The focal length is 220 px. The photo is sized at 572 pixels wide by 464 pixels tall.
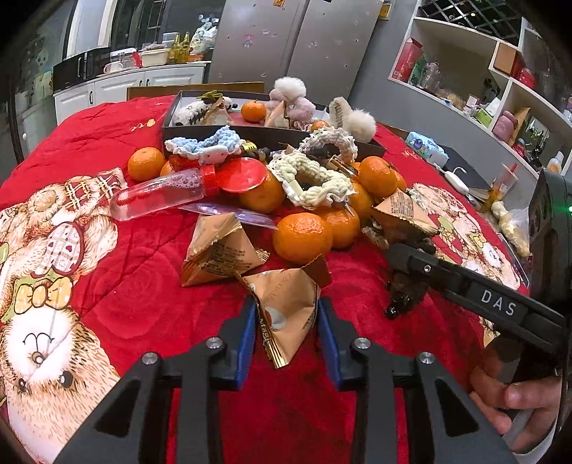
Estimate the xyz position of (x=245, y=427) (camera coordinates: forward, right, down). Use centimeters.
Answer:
(7.7, -2.0, 8.9)

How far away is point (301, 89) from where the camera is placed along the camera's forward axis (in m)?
0.30

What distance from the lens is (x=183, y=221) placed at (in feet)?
0.50

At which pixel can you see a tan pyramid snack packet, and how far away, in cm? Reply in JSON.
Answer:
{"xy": [286, 307], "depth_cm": 10.0}

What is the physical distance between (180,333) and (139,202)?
0.10 meters

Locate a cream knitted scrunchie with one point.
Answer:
(314,182)

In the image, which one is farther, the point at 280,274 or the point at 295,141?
the point at 295,141

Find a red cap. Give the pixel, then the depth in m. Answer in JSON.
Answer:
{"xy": [210, 180], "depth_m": 0.144}

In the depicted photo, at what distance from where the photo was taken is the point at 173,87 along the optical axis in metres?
0.53

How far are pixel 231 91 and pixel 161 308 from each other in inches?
15.66

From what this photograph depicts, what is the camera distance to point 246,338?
8.3 cm

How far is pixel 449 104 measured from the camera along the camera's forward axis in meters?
0.63

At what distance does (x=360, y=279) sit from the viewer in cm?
15.8

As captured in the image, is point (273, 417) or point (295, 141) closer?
point (273, 417)

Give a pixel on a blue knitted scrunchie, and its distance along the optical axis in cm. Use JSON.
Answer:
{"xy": [203, 142], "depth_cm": 15.0}

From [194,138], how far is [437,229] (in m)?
0.24

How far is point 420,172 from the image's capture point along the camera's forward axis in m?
0.40

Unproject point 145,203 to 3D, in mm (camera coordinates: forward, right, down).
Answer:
(139, -107, -31)

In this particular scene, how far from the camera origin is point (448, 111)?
2.134ft

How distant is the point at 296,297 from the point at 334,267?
6.7cm

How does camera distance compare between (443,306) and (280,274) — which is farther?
(443,306)
